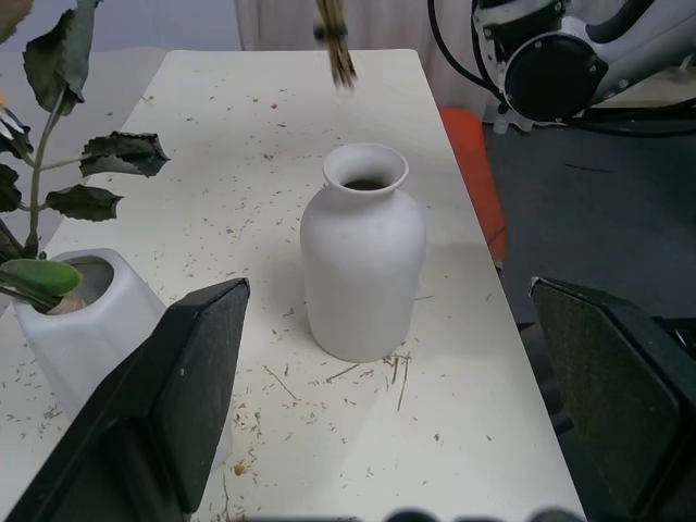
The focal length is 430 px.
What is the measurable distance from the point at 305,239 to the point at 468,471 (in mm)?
161

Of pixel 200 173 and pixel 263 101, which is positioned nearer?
pixel 200 173

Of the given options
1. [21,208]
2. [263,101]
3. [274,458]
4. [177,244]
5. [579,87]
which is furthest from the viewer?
[263,101]

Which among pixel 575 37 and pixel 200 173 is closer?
pixel 575 37

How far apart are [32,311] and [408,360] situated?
0.215 metres

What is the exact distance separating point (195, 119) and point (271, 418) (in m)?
0.401

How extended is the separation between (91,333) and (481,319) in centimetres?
25.3

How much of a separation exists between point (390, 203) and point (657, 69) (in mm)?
216

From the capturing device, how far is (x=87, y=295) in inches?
6.36

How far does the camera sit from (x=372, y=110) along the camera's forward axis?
1.779ft

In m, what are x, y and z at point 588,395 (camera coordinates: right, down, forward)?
(0.046, 0.025, 0.082)

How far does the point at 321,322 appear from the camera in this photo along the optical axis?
0.888 ft

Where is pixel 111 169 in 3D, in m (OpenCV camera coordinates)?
(-0.071, -0.029, 0.127)

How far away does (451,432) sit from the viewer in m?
0.258

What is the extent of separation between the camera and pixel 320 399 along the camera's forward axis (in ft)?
0.887

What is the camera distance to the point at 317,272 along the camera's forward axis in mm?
239

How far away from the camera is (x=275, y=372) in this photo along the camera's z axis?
0.283 meters

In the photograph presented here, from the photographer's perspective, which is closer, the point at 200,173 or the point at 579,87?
the point at 579,87

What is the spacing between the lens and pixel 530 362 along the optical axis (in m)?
0.306

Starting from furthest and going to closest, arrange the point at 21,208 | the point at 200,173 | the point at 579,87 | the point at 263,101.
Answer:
the point at 263,101 → the point at 200,173 → the point at 579,87 → the point at 21,208

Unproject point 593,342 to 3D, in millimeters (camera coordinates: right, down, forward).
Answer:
(46, 15, 79)

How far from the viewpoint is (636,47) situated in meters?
0.272
